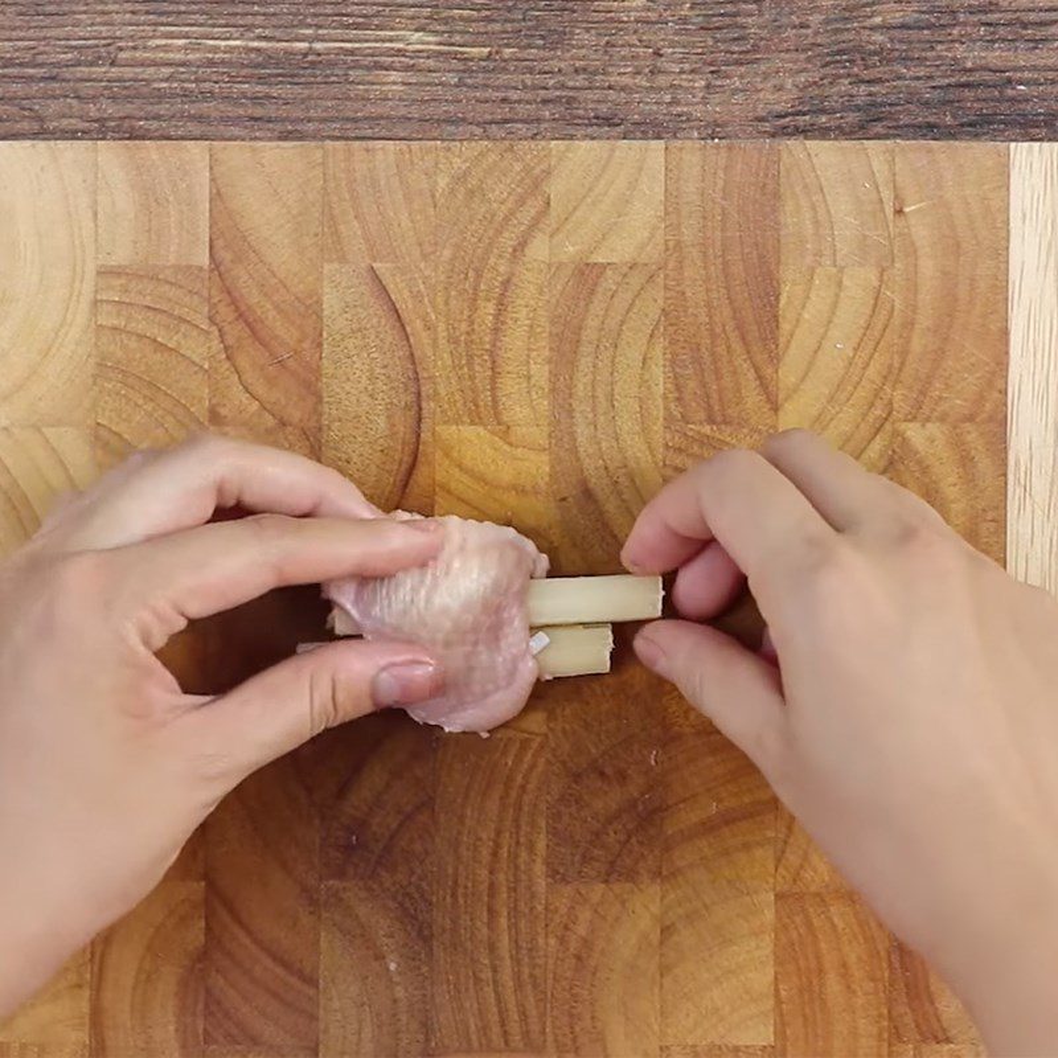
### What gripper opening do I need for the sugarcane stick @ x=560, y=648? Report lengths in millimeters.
16

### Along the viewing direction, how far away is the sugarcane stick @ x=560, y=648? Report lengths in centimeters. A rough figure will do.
56

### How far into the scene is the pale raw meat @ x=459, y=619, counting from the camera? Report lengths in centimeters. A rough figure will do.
55

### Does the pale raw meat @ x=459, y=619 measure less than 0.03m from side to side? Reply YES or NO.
NO

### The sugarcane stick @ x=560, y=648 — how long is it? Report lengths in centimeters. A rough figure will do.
9

